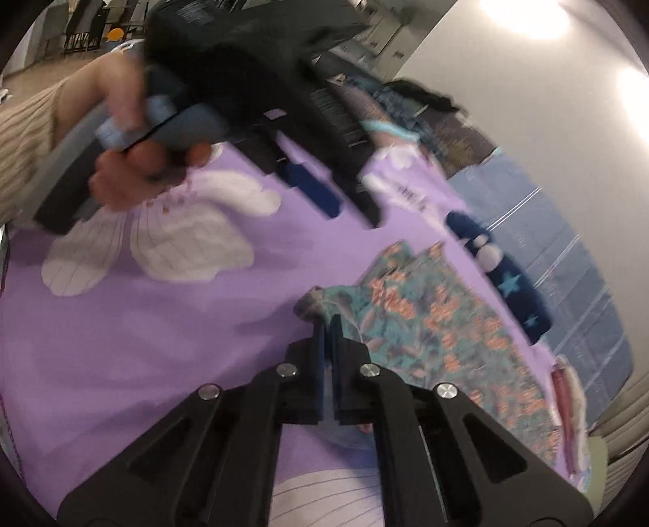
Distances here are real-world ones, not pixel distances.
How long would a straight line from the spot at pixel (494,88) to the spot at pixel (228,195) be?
1.638 m

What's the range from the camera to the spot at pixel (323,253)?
0.203 m

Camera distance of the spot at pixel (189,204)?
0.171 m

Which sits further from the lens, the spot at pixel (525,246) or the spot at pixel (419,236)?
the spot at pixel (525,246)

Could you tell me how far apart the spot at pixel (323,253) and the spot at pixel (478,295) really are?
0.260 m

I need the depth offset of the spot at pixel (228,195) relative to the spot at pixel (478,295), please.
-0.113 m

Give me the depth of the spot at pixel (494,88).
0.958 m

